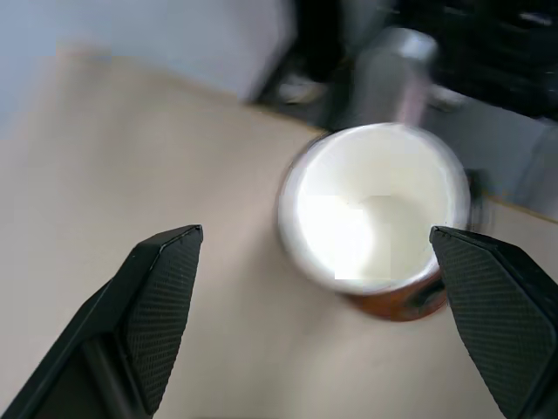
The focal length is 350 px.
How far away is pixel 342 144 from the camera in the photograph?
7.02 inches

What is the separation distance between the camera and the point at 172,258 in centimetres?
8.0

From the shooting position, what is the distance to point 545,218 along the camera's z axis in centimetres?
22.6

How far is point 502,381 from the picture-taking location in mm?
70

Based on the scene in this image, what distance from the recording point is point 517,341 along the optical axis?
0.216 feet

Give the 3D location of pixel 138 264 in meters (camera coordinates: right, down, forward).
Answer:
(-0.029, 0.011, 0.071)

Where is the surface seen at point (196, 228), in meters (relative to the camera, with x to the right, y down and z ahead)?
(-0.024, 0.005, 0.101)

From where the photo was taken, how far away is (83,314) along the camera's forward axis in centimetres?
6.1

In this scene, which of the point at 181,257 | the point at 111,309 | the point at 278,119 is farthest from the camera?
the point at 278,119

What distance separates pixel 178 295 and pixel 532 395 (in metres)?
0.074

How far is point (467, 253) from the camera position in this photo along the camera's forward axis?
0.084 m

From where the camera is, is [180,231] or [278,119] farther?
[278,119]

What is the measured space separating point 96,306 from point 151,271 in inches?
0.45

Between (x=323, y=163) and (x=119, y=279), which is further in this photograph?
(x=323, y=163)

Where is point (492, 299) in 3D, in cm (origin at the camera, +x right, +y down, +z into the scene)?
(4.6, 1.9, 7.3)

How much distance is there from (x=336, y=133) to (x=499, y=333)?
12.6cm

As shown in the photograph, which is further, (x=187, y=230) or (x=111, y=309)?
(x=187, y=230)

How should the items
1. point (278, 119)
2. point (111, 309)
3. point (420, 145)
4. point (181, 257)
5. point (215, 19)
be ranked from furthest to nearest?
point (215, 19) → point (278, 119) → point (420, 145) → point (181, 257) → point (111, 309)

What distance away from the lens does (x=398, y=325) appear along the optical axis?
0.790ft

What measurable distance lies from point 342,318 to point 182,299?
200 millimetres

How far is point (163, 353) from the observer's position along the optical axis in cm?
7.3
